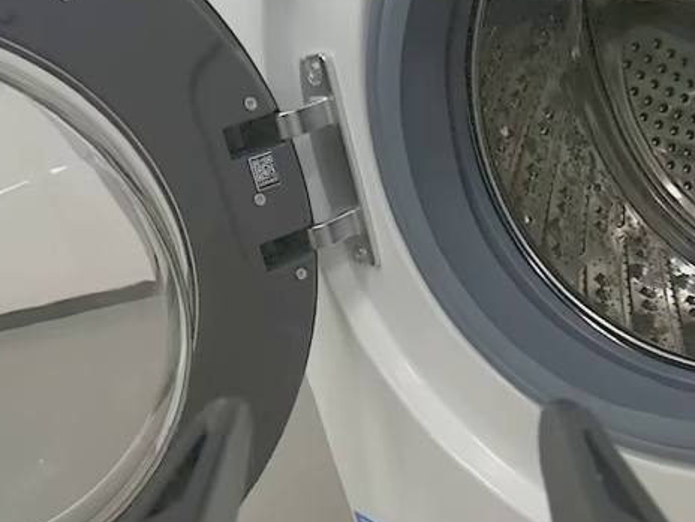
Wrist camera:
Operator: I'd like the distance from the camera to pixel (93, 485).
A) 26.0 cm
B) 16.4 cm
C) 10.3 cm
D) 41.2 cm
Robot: D)
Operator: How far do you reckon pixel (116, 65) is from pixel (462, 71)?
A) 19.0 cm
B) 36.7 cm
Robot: A)
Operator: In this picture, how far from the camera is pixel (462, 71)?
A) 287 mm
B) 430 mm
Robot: B)
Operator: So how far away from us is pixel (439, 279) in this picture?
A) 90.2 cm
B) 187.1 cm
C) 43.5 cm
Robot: C)
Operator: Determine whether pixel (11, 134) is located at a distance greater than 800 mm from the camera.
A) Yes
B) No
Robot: B)
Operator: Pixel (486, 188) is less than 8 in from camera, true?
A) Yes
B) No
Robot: B)
